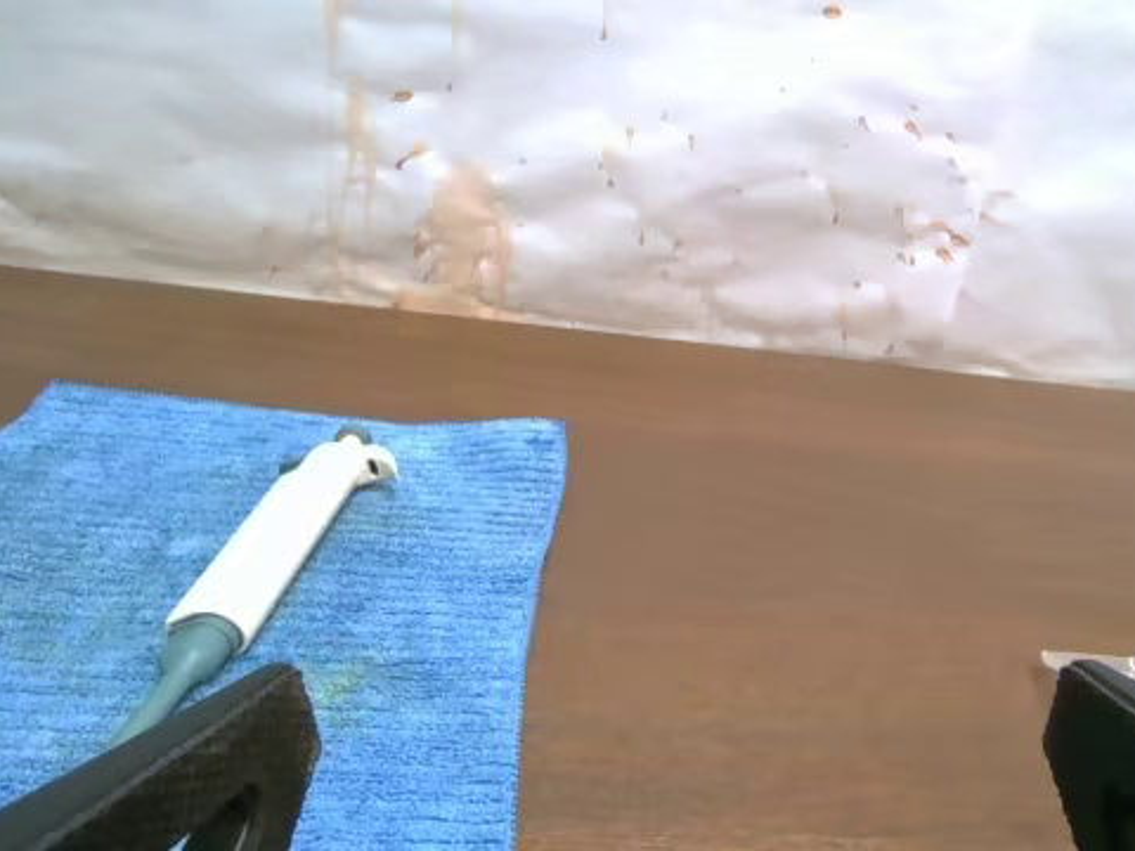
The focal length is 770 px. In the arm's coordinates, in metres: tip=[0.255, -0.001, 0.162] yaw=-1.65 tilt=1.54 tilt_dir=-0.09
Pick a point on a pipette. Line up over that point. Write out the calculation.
Pipette: at (277, 549)
Spot straight below the gripper: below the picture
Offset right in the picture ~ -0.156 m
Offset up in the picture ~ 0.182 m
Picture right, in the arm's axes = (cos(yaw), sin(yaw)) = (cos(-1.65), sin(-1.65)) = (-0.079, -0.997)
Picture up, in the arm's axes = (-sin(yaw), cos(yaw)) = (0.997, -0.079)
Move = offset right * picture right + offset up * picture up = -0.156 * (-0.079, -0.997) + 0.182 * (0.997, -0.079) = (0.194, 0.141) m
Target = tip + move = (0.255, -0.001) + (0.194, 0.141) = (0.449, 0.140) m
Length of the move = sqrt(0.194**2 + 0.141**2) = 0.240 m
Already lined up (within 0.02 m)? 0.240 >= 0.02, so no
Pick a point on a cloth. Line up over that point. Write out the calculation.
Cloth: at (467, 639)
Spot straight below the gripper: below the picture
Offset right in the picture ~ -0.069 m
Offset up in the picture ~ 0.164 m
Picture right, in the arm's axes = (cos(yaw), sin(yaw)) = (cos(-1.65), sin(-1.65)) = (-0.079, -0.997)
Picture up, in the arm's axes = (-sin(yaw), cos(yaw)) = (0.997, -0.079)
Move = offset right * picture right + offset up * picture up = -0.069 * (-0.079, -0.997) + 0.164 * (0.997, -0.079) = (0.169, 0.056) m
Target = tip + move = (0.255, -0.001) + (0.169, 0.056) = (0.424, 0.055) m
Length of the move = sqrt(0.169**2 + 0.056**2) = 0.178 m
Already lined up (within 0.02 m)? 0.178 >= 0.02, so no
